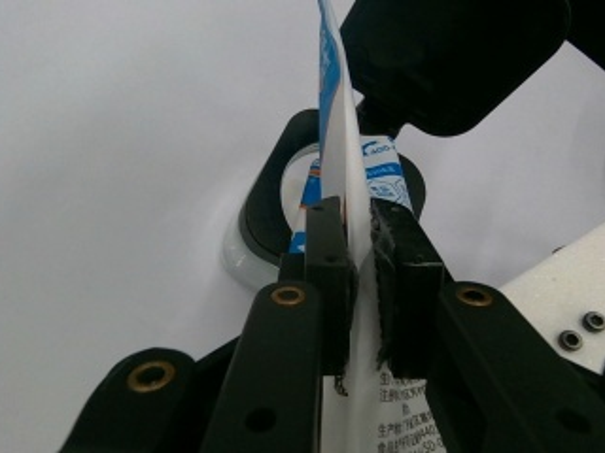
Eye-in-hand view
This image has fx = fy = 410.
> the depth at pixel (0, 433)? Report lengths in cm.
About 18.3 centimeters.
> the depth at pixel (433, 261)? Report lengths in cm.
About 7.8 centimeters.
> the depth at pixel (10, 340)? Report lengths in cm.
About 19.4 centimeters.
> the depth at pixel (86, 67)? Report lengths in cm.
About 24.4 centimeters.
